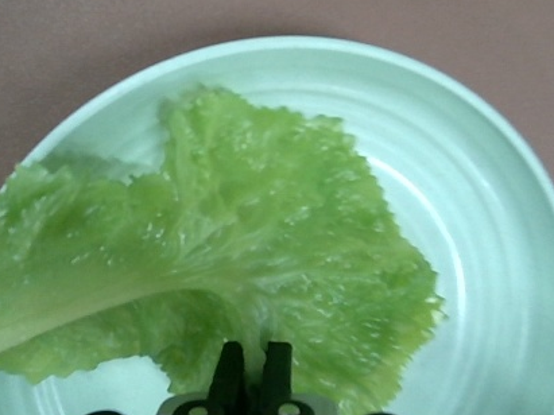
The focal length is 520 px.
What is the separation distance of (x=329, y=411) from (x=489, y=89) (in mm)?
126

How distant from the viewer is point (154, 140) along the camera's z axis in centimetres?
15.6

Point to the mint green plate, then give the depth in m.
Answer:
[487,231], 0.180 m

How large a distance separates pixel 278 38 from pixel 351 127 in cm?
4.3

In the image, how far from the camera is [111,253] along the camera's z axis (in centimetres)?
14.7

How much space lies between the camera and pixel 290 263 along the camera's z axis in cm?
15.7

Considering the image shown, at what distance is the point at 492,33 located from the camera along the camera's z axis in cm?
18.1

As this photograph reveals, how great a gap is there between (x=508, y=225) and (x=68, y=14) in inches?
6.19

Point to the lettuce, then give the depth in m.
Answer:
(217,245), 0.153 m

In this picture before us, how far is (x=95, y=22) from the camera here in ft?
0.515

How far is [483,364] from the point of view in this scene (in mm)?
192

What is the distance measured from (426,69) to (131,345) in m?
0.117

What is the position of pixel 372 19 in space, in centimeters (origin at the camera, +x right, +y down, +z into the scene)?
(3.2, -6.3, 17.2)

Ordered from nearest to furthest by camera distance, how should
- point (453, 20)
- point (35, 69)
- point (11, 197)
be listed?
1. point (11, 197)
2. point (35, 69)
3. point (453, 20)

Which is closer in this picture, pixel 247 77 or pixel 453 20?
pixel 247 77

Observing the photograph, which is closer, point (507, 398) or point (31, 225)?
point (31, 225)

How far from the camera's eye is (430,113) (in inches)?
6.39

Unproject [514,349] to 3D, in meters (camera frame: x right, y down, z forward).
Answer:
(0.086, 0.052, 0.188)

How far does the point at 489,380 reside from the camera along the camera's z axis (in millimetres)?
191
